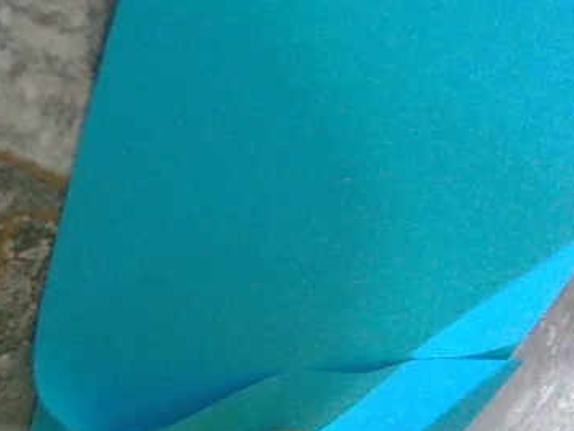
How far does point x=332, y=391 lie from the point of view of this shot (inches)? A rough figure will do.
Approximately 4 inches.
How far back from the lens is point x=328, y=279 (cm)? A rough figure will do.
8 centimetres from the camera.
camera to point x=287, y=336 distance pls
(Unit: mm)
About 80 millimetres.
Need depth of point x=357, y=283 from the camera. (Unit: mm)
Somewhere near 84 millimetres.
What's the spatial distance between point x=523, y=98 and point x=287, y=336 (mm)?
Around 45 millimetres, point to point.
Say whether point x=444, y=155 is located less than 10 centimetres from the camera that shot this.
Yes.
